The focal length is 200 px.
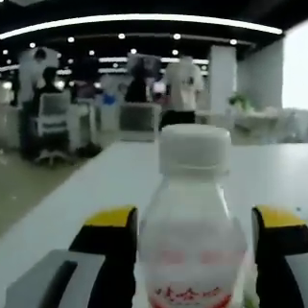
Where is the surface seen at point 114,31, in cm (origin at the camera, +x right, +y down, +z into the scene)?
(-109.3, -291.6, 428.3)

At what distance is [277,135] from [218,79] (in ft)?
10.949

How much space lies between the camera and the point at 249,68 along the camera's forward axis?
5.141 metres

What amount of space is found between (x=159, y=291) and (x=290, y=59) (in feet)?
15.134

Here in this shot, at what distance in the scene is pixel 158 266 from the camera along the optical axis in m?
0.087

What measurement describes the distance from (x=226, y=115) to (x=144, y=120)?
145.2cm

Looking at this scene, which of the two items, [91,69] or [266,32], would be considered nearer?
[91,69]

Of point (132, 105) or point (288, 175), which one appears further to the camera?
point (132, 105)

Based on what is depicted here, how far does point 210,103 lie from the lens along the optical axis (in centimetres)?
506.1

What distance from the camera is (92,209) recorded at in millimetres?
342

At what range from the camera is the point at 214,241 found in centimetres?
8.3

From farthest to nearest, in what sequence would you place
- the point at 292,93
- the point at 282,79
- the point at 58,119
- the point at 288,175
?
the point at 282,79
the point at 292,93
the point at 58,119
the point at 288,175

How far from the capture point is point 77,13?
322.7 cm

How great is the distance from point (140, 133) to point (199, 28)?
3677 millimetres

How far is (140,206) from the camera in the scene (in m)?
0.361

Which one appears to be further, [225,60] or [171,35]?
[225,60]

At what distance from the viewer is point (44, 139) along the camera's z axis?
2447 millimetres

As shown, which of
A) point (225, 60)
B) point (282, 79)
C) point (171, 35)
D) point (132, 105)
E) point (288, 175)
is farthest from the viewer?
point (225, 60)

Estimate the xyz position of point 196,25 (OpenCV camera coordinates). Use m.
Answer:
(0.901, -3.013, 4.035)

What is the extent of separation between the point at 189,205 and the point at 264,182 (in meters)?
0.430

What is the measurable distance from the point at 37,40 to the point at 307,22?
6352mm

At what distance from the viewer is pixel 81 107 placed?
3.187m

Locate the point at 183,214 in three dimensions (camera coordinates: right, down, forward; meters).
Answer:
(0.012, 0.026, 0.084)
